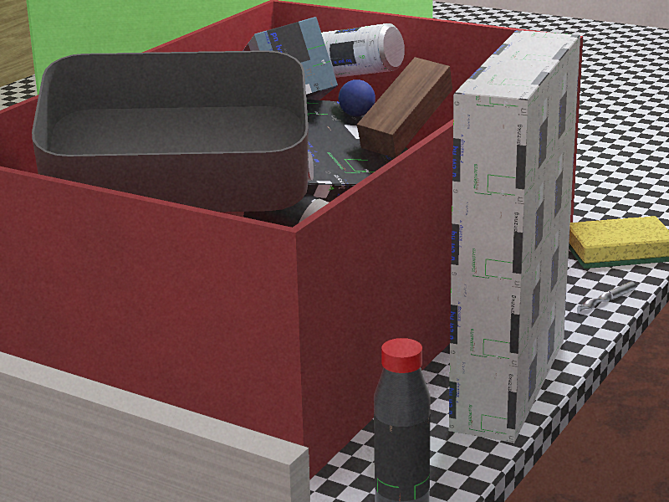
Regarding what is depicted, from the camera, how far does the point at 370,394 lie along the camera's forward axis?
114.7cm

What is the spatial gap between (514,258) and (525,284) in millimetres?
35

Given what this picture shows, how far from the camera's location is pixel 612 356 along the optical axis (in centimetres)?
127.7

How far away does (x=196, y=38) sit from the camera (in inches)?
59.15

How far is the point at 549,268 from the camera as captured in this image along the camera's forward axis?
3.822ft

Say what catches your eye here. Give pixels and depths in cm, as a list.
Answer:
- bin [177, 121]: 128.5 cm

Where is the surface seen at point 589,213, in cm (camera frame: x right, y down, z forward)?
(29.9, -4.4, 156.5)

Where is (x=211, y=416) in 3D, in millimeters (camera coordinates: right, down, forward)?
(-101, 135, 1095)

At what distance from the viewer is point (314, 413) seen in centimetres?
106.2

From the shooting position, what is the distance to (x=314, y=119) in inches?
55.53

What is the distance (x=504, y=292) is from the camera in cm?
106.6

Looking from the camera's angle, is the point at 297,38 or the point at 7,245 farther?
the point at 297,38

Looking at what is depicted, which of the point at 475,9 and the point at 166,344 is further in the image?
the point at 475,9

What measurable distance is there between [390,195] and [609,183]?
620mm

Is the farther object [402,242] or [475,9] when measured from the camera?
[475,9]

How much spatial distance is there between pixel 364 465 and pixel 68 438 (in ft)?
1.072

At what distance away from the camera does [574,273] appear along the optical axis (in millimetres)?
1419

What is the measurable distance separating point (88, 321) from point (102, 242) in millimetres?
82
